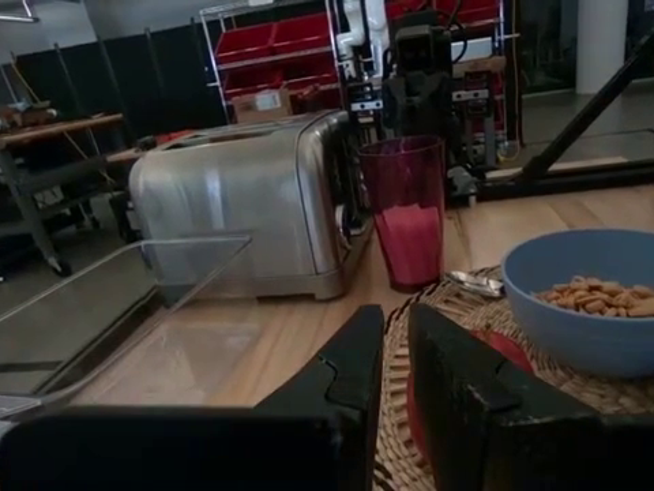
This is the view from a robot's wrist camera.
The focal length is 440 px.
[request] What's the distance from my viewpoint to the point at x=533, y=131?
[reply] 455.0 centimeters
[request] Depth of the point at x=81, y=128 from the viewer?
[reply] 374.4 centimeters
[request] From where the camera sits, does the point at x=583, y=32 lie nearer than the point at x=286, y=180? Answer yes or no.
[reply] No
